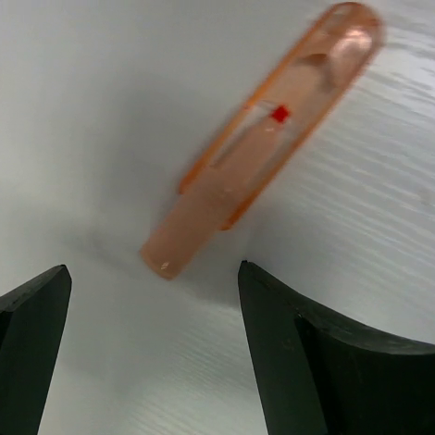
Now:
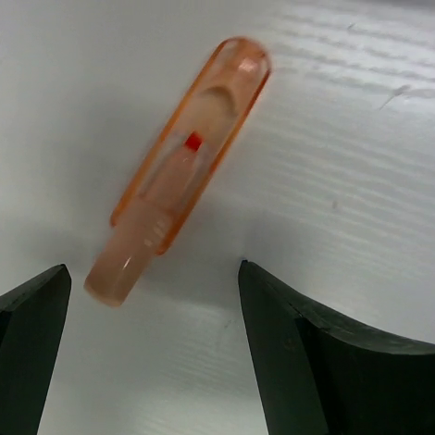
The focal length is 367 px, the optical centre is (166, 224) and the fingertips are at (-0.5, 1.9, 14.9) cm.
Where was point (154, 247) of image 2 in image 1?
[218, 221]
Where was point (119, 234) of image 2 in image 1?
[184, 205]
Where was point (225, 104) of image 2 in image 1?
[323, 76]
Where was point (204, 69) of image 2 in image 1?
[306, 36]
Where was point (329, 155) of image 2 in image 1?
[431, 144]
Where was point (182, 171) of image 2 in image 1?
[264, 144]
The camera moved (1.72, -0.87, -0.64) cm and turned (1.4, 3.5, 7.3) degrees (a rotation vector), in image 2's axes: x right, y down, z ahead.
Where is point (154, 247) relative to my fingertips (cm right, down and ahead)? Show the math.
In image 1: (218, 221)
Lens distortion: small
Without the rotation = (218, 221) rotated by (-1.4, -3.5, -7.3) degrees = (195, 225)
Shift in x = 195 - 154 = 41 px
Pixels from centre = 195 - 166 = 29 px
Depth = (focal length × move right - pixels from centre × move ahead) / shift = (367 × 1.72 - 29 × (-0.64)) / 41 = (631.24 - (-18.56)) / 41 = 649.8 / 41 = 15.8 cm
Right of the camera = (x - centre x) × depth / focal length = (154 - 166) × 15.8 / 367 = -0.5 cm
Down from the camera = (y - centre y) × depth / focal length = (247 - 224) × 15.8 / 367 = 1.0 cm
From the fingertips = (right, down, depth) - fingertips = (-0.5, 1.0, 15.8) - (-0.5, 1.9, 14.9) = (0.0, -0.9, 0.9) cm
Between the fingers? maybe
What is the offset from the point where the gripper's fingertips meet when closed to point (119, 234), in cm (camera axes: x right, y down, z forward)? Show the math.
In image 1: (184, 205)
Lens distortion: small
Without the rotation = (184, 205) rotated by (-1.4, -3.5, -7.3) degrees = (160, 213)
Shift in x = 160 - 119 = 41 px
Pixels from centre = 160 - 166 = -6 px
Depth = (focal length × move right - pixels from centre × move ahead) / shift = (367 × 1.72 - (-6) × (-0.64)) / 41 = (631.24 - 3.84) / 41 = 627.4 / 41 = 15.3 cm
Right of the camera = (x - centre x) × depth / focal length = (119 - 166) × 15.3 / 367 = -2.0 cm
Down from the camera = (y - centre y) × depth / focal length = (234 - 224) × 15.3 / 367 = 0.4 cm
From the fingertips = (right, down, depth) - fingertips = (-2.0, 0.4, 15.3) - (-0.5, 1.9, 14.9) = (-1.5, -1.5, 0.4) cm
Between the fingers? maybe
